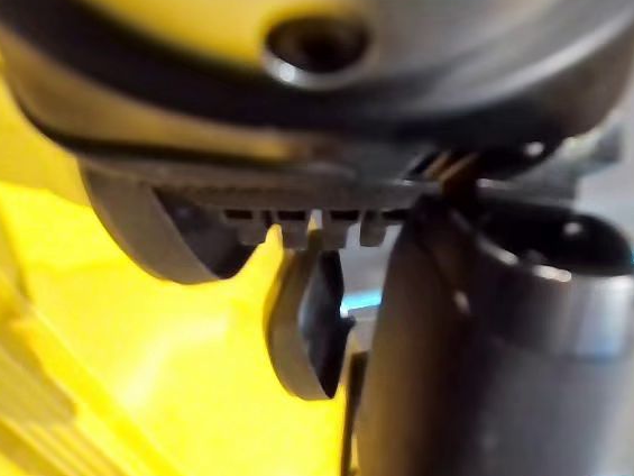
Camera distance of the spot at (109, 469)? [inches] 6.5in
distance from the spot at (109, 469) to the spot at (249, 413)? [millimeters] 135mm
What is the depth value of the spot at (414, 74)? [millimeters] 43mm
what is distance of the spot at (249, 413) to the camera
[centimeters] 28.5cm
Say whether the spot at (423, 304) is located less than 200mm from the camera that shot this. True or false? true
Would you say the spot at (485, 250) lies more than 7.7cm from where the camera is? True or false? false
